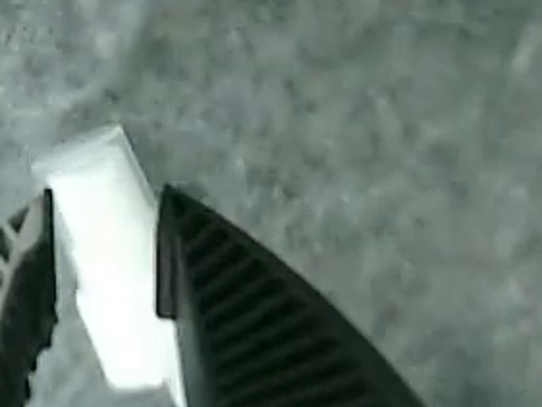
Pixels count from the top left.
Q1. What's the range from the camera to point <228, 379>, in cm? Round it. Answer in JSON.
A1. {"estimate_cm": 10}

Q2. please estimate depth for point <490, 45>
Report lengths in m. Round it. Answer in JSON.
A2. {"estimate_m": 0.16}

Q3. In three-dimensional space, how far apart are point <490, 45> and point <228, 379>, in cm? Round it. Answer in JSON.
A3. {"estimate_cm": 8}

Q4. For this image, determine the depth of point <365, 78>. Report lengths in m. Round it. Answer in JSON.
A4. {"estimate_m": 0.15}

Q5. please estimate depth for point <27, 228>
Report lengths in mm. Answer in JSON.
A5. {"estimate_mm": 121}

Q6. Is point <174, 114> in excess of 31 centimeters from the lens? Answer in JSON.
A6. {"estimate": false}

